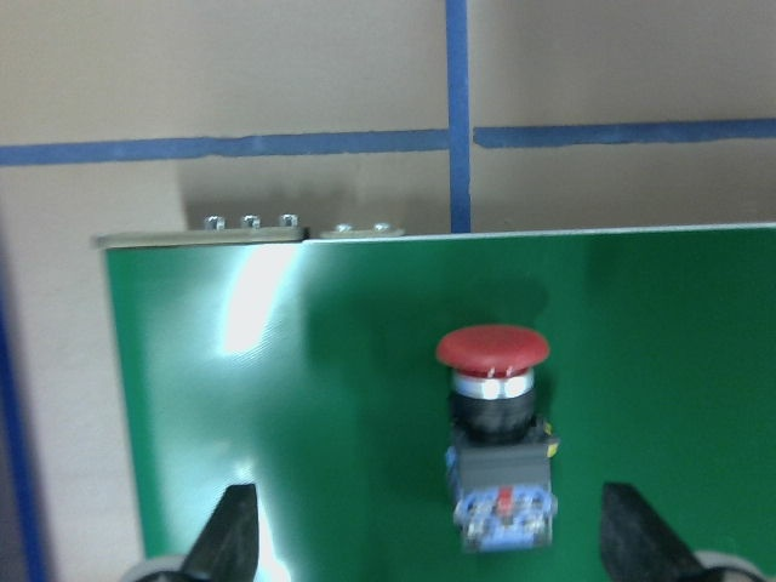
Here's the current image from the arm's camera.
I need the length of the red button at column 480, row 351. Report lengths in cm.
4.2 cm

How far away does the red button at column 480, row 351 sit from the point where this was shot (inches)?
8.2 in

